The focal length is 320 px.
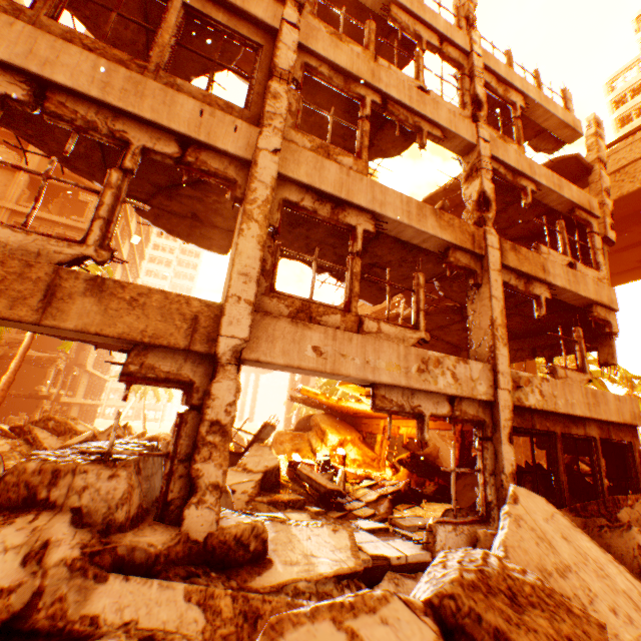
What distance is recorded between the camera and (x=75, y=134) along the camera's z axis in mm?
4090

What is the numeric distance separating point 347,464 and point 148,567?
45.2 feet

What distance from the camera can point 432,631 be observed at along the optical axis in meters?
2.25

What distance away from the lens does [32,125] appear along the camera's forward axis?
16.4 feet

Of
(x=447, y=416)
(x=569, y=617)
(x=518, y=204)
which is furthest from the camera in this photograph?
(x=518, y=204)

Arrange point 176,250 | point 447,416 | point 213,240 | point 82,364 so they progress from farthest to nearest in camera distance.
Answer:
point 176,250 > point 82,364 > point 213,240 > point 447,416

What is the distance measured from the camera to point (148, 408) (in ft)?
208

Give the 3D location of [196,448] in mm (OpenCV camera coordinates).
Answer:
(-1407, 1452, 3645)

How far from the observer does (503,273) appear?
7.10 m

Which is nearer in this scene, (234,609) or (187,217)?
(234,609)

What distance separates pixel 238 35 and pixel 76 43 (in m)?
2.59

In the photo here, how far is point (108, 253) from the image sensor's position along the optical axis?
3.88 m

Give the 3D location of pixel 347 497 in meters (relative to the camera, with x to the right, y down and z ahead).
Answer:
(0.74, 4.90, 8.89)

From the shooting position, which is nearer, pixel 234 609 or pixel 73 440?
pixel 234 609

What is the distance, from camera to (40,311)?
335cm

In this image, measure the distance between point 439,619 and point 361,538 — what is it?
2954 millimetres

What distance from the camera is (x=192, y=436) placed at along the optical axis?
375 centimetres

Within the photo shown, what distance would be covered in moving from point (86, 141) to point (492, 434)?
28.0ft

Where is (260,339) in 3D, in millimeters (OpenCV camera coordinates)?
(-797, 248, 4285)

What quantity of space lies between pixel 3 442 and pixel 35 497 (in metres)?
6.91

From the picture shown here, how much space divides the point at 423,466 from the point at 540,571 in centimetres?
793

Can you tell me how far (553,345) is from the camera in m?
10.6
